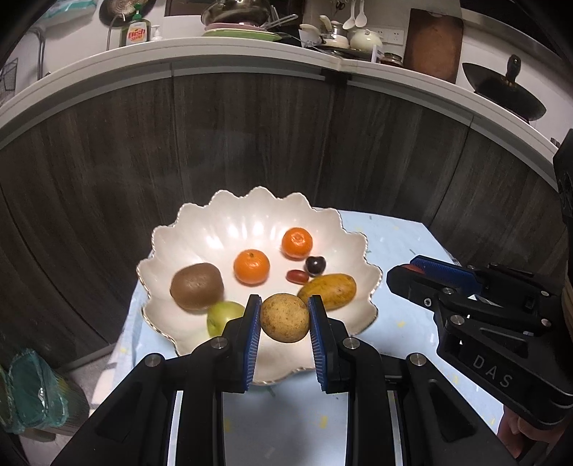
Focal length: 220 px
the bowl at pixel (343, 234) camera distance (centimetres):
31.7
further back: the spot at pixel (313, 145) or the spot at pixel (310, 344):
spot at pixel (313, 145)
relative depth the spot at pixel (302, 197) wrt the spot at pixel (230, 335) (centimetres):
26.6
